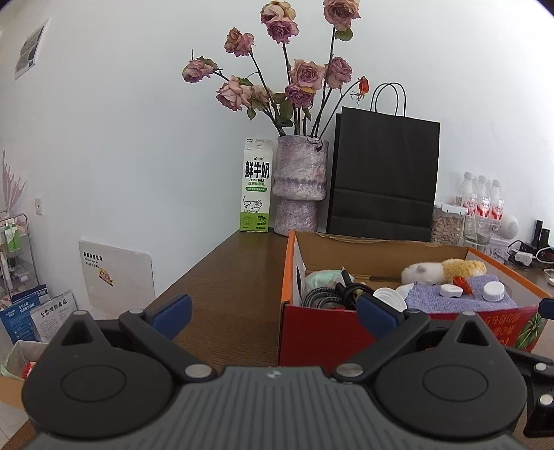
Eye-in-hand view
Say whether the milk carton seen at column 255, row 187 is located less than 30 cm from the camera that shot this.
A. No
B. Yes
A
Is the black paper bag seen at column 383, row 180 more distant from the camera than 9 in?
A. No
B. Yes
B
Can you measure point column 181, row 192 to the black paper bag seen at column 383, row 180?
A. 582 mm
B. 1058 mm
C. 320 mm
A
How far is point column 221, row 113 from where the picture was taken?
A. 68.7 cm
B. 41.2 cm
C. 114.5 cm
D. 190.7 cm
A
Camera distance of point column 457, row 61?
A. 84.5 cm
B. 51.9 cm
B
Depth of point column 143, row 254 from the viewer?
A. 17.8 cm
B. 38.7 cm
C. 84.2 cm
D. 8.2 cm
C
